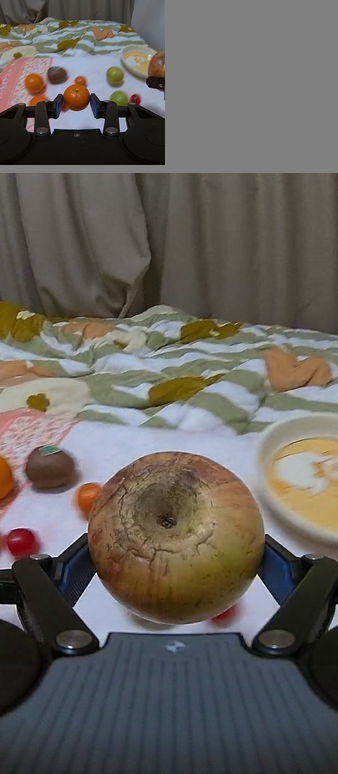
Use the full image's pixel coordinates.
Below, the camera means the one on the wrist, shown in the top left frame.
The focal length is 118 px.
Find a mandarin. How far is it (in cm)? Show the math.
Pixel: (76, 97)
Opposite edges: (76, 84), (76, 111)
Size in the image = 111 - 84 = 27 px
Real size ≈ 3.3 cm
Depth = focal length · real size / size in the image = 118 · 3.3 / 27 = 14.4 cm
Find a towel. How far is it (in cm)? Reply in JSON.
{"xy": [93, 64], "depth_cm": 42.2}
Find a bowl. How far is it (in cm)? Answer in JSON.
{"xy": [126, 51], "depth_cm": 45.0}
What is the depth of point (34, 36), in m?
0.97
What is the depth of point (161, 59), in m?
0.14
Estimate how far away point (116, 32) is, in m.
1.04
